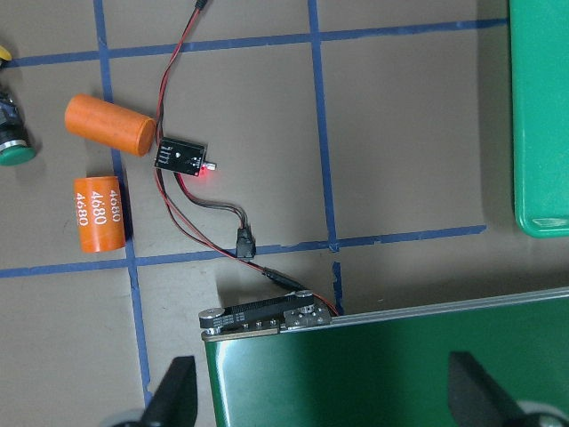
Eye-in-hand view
Q: How much should the hand move in the plane perpendicular to the gripper's axis to point right at the plain orange cylinder seen at x=93, y=119?
A: Just 8.4 in left and 4.9 in up.
